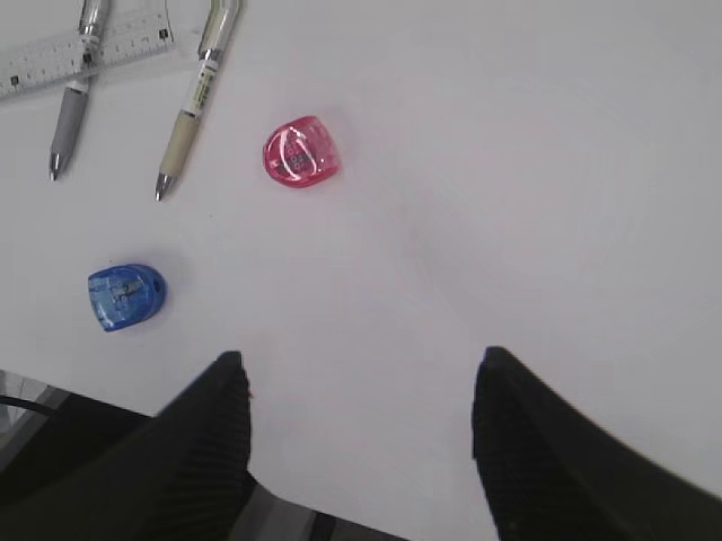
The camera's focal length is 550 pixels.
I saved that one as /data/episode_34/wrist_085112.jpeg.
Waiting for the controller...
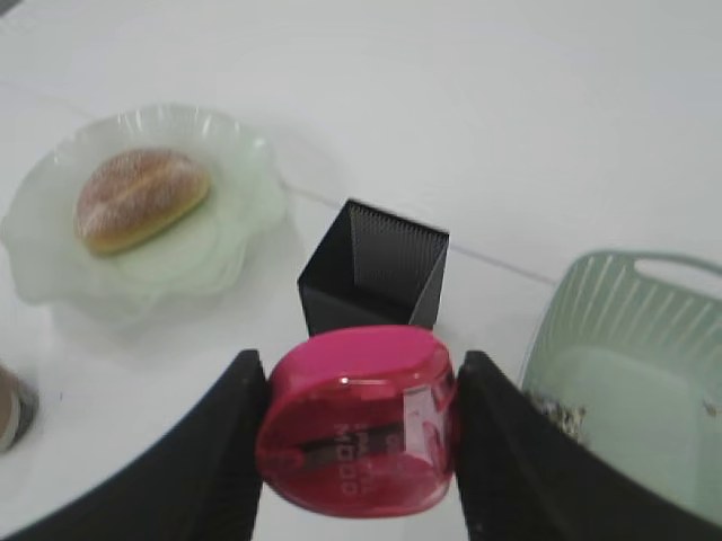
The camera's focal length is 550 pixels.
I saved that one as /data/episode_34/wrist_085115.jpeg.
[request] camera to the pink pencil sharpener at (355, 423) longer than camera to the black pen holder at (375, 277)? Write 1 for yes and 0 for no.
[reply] 0
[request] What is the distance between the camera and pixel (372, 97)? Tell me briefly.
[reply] Its depth is about 59.0cm.
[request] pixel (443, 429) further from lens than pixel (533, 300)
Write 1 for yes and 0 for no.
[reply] 0
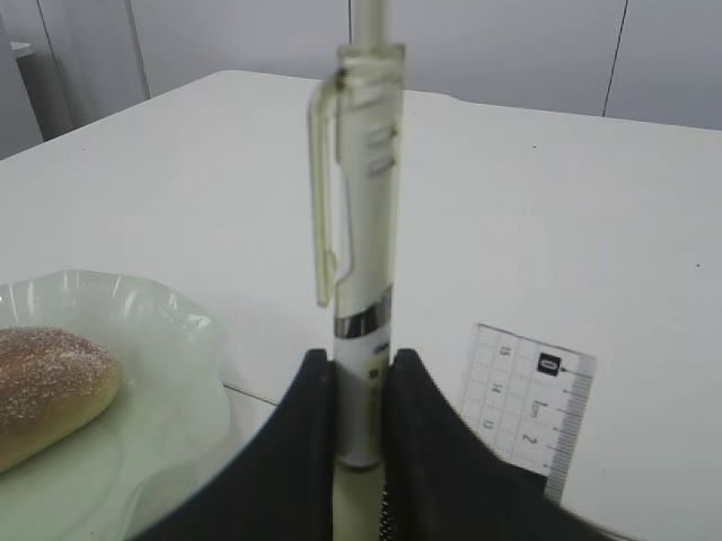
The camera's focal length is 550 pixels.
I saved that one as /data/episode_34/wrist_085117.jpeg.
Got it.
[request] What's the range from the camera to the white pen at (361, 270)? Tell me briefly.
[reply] Looks like 9.8cm.
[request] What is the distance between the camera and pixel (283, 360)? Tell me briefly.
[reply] I'd estimate 35.8cm.
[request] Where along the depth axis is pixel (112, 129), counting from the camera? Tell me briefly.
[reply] It's 72.6cm away.
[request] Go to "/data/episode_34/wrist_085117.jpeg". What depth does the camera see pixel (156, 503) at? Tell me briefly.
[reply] About 26.6cm from the camera.
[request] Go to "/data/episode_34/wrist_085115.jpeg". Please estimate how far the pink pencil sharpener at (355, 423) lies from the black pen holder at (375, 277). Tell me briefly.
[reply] Somewhere around 32.3cm.
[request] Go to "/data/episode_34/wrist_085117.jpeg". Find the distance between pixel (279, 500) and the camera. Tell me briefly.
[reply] 6.7cm, roughly.
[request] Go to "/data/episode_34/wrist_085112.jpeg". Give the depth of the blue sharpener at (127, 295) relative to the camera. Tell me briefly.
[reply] I'd estimate 32.6cm.
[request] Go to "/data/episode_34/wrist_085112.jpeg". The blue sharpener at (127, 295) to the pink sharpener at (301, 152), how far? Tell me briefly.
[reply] Approximately 13.2cm.
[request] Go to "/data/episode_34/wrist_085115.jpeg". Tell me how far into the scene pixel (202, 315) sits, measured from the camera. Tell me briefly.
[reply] About 44.6cm from the camera.
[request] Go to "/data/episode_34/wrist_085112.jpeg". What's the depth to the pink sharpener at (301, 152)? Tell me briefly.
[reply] Depth: 31.8cm.
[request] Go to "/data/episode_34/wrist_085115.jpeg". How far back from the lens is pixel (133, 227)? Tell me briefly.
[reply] Approximately 45.7cm.
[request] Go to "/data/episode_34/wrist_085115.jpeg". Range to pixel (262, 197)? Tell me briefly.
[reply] Around 48.0cm.
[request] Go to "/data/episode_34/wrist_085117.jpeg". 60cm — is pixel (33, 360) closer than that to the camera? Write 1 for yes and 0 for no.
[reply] 1
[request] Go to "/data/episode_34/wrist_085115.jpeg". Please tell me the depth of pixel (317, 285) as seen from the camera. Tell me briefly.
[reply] Looks like 36.2cm.
